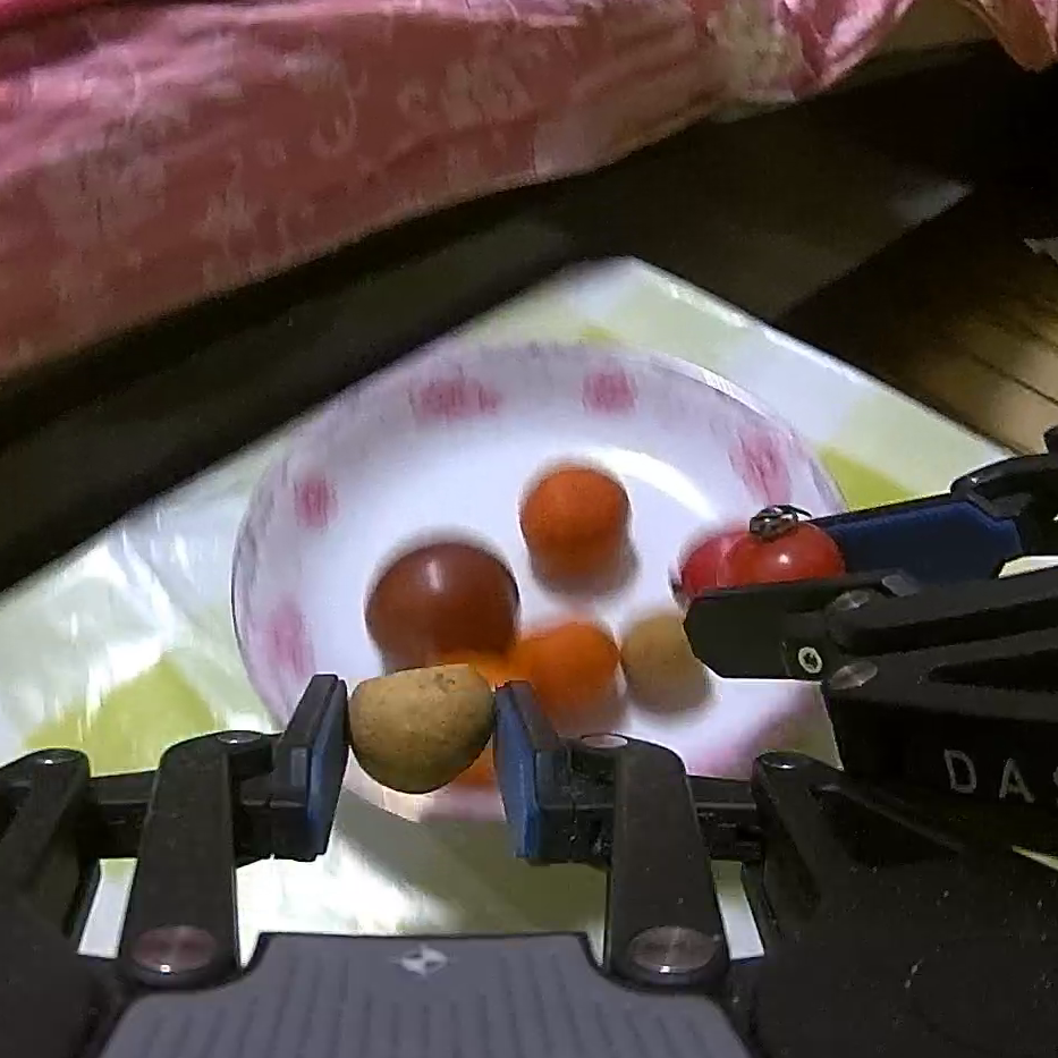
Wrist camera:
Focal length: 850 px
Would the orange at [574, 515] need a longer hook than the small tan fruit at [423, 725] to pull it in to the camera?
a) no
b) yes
b)
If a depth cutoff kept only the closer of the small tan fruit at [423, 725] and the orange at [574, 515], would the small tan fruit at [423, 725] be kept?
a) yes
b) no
a)
